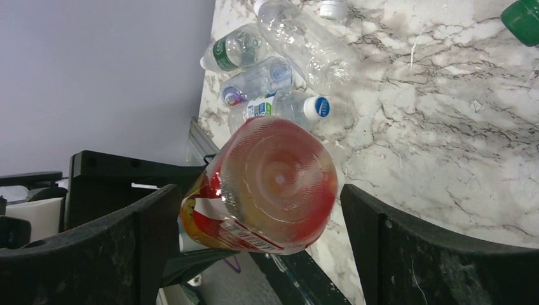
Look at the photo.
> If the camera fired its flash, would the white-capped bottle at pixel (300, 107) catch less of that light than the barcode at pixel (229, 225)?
yes
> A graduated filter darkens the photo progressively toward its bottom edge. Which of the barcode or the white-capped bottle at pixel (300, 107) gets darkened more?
the barcode
